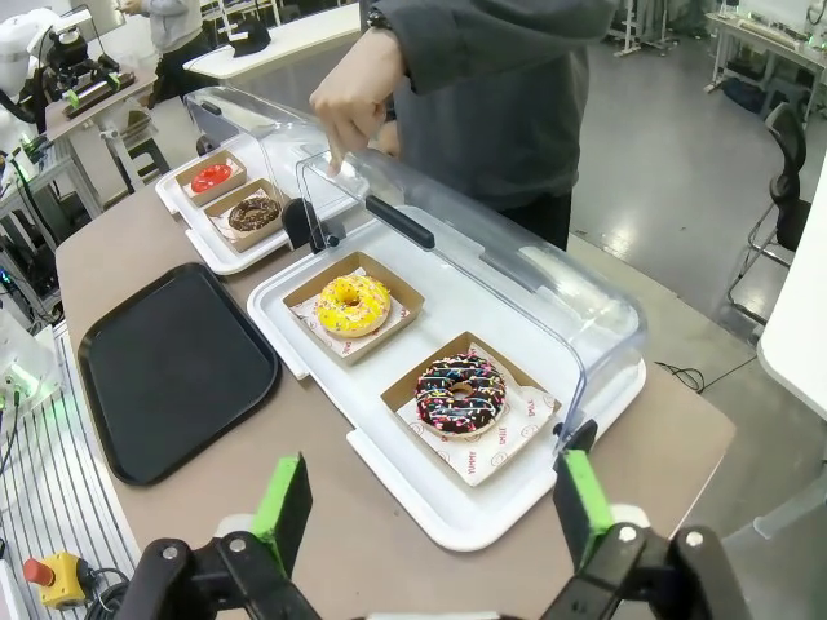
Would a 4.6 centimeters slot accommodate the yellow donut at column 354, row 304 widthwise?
No.
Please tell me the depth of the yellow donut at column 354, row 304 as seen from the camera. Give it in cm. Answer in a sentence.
Seen from the camera, the yellow donut at column 354, row 304 lies at a depth of 59.1 centimeters.
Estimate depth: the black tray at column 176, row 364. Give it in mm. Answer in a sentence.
Looking through the camera, the black tray at column 176, row 364 is about 586 millimeters away.
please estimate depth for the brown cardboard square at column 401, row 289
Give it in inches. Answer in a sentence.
From the viewpoint of this photo, the brown cardboard square at column 401, row 289 is 23.3 inches away.
